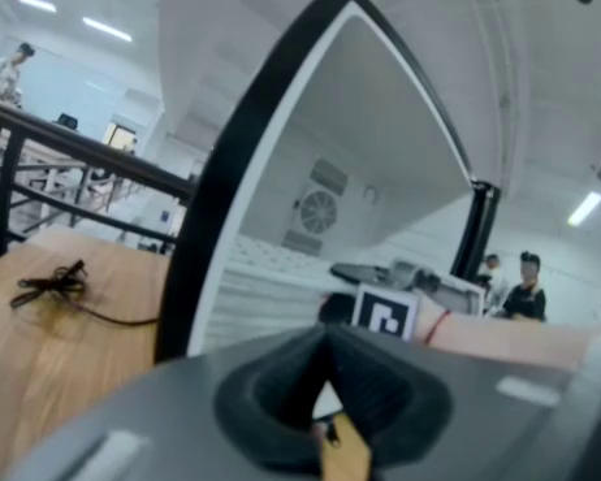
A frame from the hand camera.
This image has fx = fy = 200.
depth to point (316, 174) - 35 centimetres
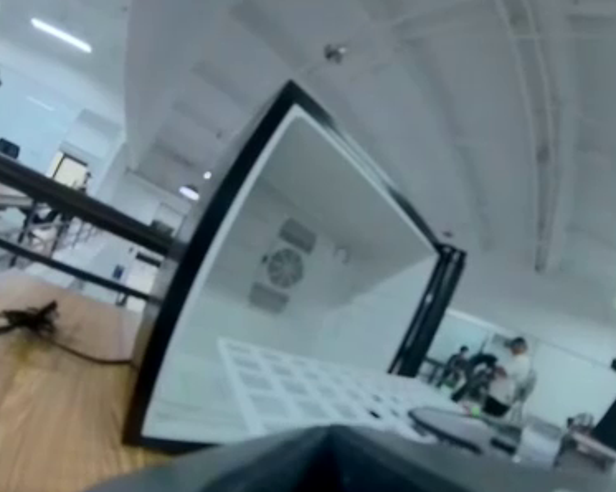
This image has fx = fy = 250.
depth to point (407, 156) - 338 centimetres
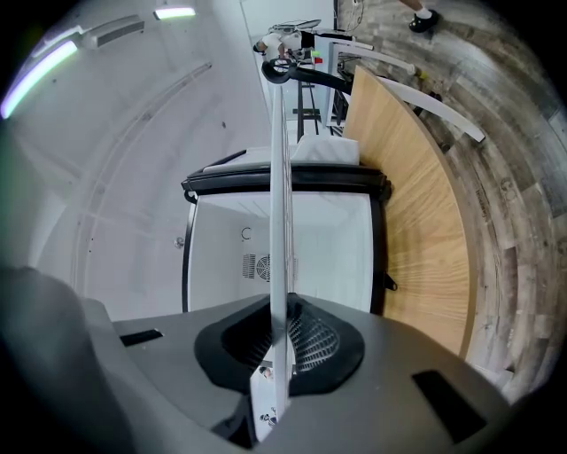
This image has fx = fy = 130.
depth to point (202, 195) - 30 centimetres
